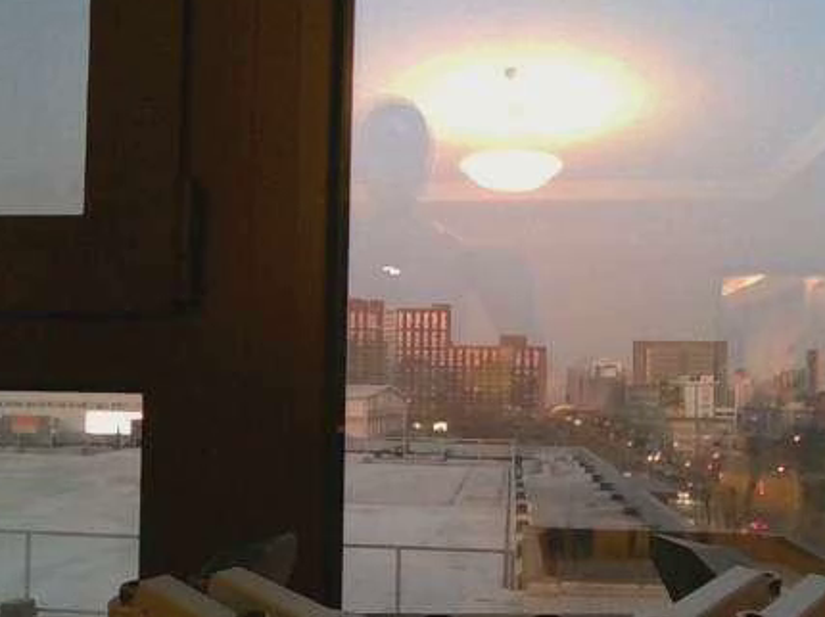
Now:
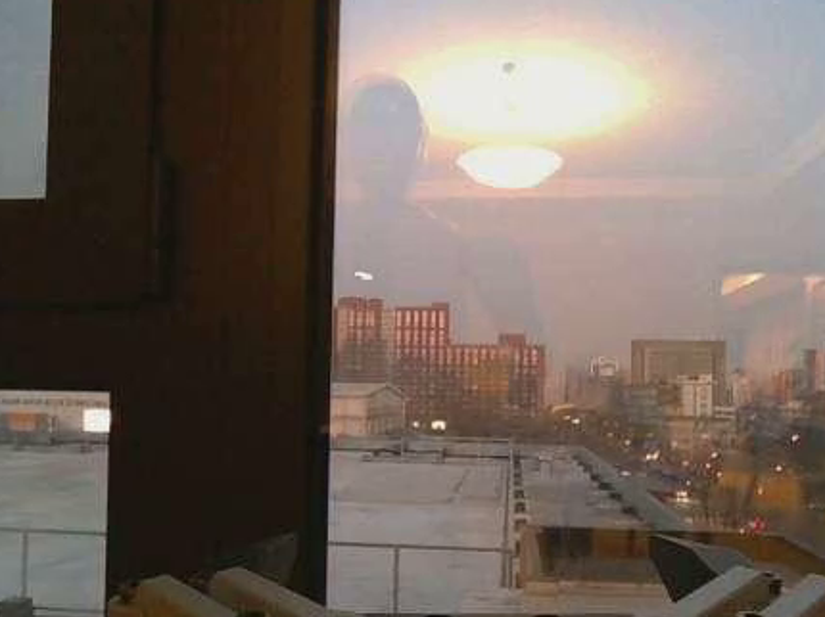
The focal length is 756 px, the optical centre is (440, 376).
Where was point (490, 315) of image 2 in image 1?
[491, 316]
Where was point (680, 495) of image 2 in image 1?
[681, 496]
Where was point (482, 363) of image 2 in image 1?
[483, 364]
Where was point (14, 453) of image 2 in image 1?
[16, 455]
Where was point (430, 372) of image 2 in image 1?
[432, 374]
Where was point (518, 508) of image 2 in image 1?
[520, 509]
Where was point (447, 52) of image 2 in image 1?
[449, 55]
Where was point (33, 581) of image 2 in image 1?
[37, 583]
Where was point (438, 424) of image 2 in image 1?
[439, 425]
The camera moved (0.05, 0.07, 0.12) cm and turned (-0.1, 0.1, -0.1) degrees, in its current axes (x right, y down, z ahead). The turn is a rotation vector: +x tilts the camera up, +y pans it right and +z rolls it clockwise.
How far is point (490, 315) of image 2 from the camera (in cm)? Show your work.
Same point in image 1: (491, 316)
Lens distortion: small
Corrected for the turn = (491, 316) rotated by (0.1, -0.1, 0.1) degrees = (490, 315)
Shift in x = 490 - 490 = 0 px, too small to triangulate
Depth ≈ 55.6 cm
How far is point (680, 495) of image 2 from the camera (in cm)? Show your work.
Same point in image 1: (681, 496)
Lens distortion: small
Corrected for the turn = (681, 496) rotated by (0.1, -0.1, 0.1) degrees = (679, 495)
Shift in x = 679 - 680 = -1 px, too small to triangulate
Depth ≈ 56.1 cm
